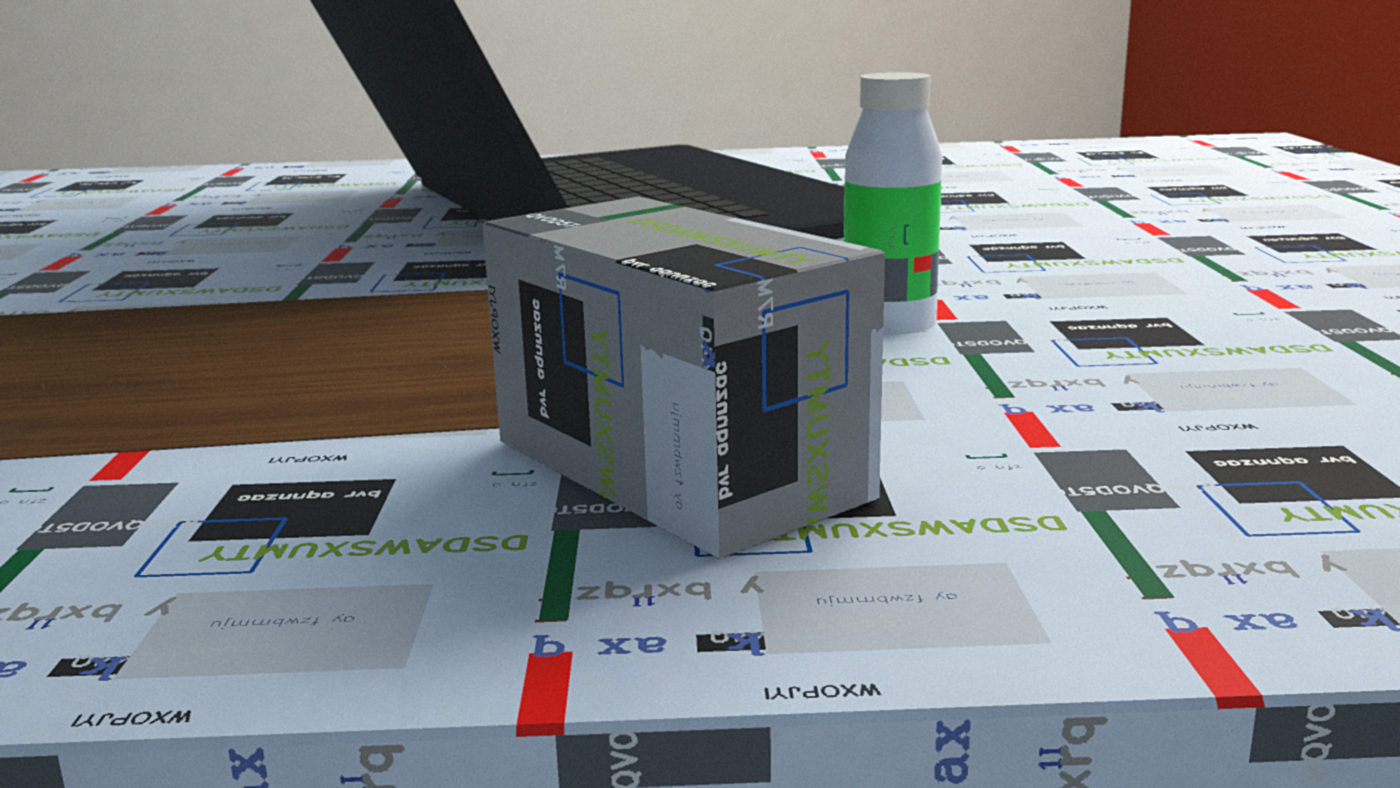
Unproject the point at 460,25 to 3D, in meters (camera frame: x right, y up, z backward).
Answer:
(-0.116, 0.179, -0.626)

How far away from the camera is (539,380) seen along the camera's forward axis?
426 mm

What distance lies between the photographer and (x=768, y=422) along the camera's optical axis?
365mm

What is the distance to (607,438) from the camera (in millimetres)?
400

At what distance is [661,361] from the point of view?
367mm

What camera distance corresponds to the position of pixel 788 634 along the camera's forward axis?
0.328 m

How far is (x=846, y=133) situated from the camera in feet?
11.019

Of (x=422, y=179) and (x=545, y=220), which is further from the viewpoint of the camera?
(x=422, y=179)

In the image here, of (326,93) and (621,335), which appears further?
(326,93)

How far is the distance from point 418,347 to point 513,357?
14.9cm

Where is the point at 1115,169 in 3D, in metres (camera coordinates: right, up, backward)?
(0.310, 0.168, -0.964)

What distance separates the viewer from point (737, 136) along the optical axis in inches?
128.15

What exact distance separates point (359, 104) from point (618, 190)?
2.235 m

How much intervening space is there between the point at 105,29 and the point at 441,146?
2239 mm

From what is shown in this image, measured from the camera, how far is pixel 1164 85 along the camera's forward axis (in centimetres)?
346.0

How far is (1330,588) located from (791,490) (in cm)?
14.7

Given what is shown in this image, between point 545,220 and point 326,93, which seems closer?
point 545,220
